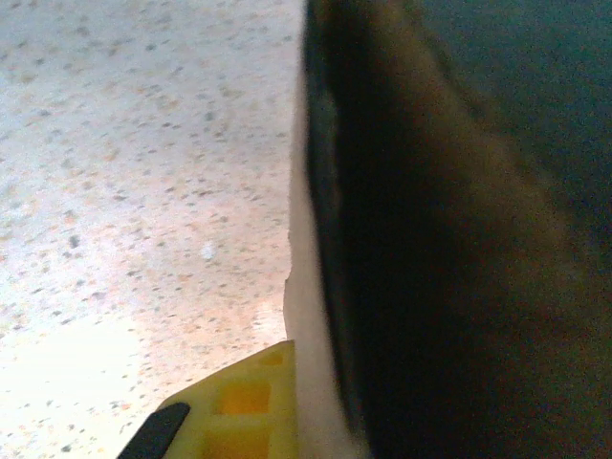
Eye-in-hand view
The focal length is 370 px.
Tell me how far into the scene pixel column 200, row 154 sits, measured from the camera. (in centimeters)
Approximately 18.8 centimeters
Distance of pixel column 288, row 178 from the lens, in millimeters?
Approximately 223 millimeters
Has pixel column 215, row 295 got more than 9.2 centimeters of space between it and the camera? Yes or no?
Yes
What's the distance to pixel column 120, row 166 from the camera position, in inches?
Approximately 6.6 inches
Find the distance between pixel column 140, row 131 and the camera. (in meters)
Approximately 0.168 meters
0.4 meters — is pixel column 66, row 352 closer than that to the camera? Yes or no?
Yes
